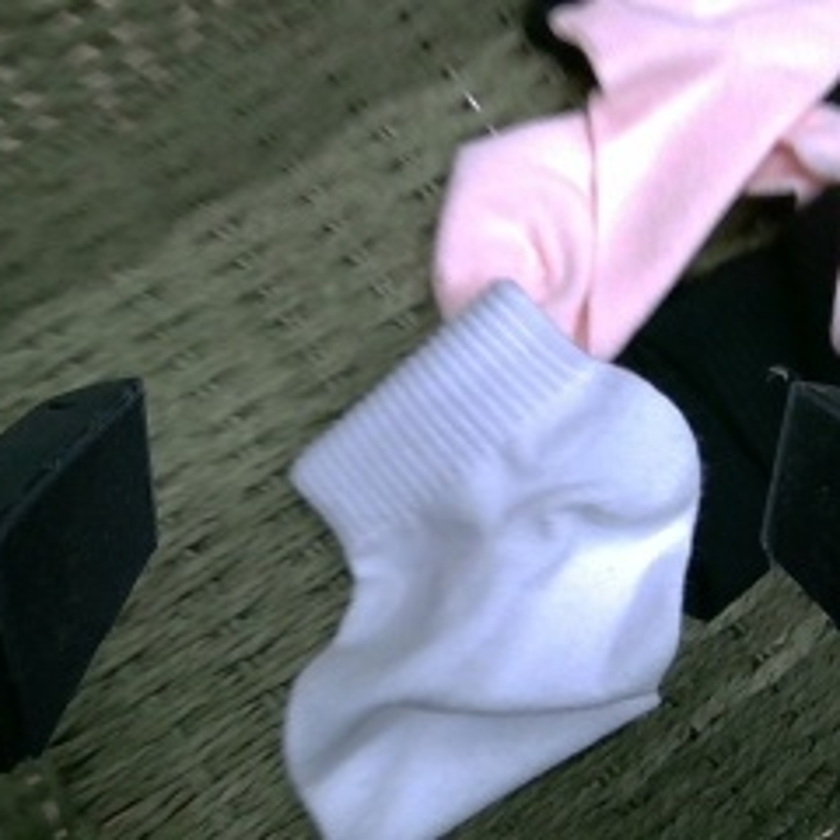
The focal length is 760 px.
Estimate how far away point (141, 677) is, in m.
0.189
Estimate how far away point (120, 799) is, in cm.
18.5
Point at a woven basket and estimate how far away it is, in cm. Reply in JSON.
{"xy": [15, 201], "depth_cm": 20.2}
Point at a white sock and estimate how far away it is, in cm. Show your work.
Position in the image: (498, 481)
Endpoints: (348, 558), (684, 571)
Size in the image = sqrt((684 - 348)^2 + (571 - 558)^2) = 336 px
Actual size ≈ 7.4 cm
Distance from the camera = focal length * actual size / size in the image = 760 * 7.4 / 336 = 16.7 cm
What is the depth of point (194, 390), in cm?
19.9
